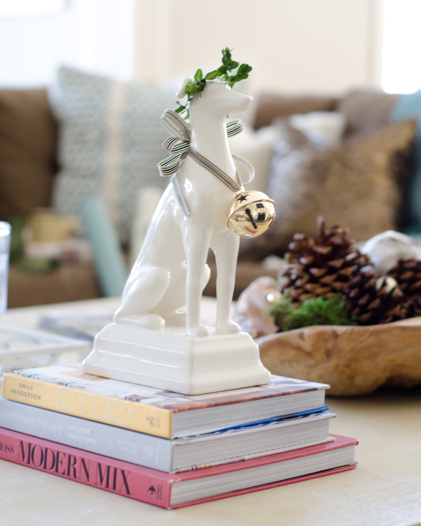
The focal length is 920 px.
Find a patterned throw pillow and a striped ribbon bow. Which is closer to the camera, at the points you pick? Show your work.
Patterned throw pillow: at (108, 141), depth ≈ 277.9 cm
Striped ribbon bow: at (186, 149), depth ≈ 92.5 cm
Compare the depths: 92.5 < 277.9
Answer: striped ribbon bow
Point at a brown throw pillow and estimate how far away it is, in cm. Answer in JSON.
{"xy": [335, 186], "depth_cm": 234.4}
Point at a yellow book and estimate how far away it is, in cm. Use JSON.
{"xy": [88, 405], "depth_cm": 88.6}
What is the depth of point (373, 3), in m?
3.68
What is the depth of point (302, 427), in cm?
90.7
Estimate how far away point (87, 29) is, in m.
3.55
